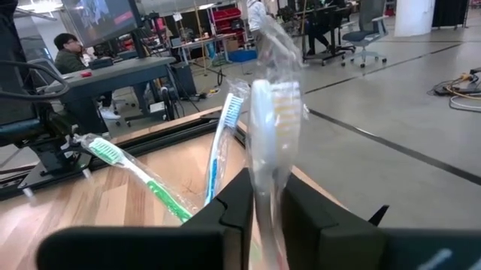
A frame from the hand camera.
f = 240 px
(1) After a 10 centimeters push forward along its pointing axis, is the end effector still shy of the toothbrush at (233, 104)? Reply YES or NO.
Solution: YES
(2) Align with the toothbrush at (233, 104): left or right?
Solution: I'd say left.
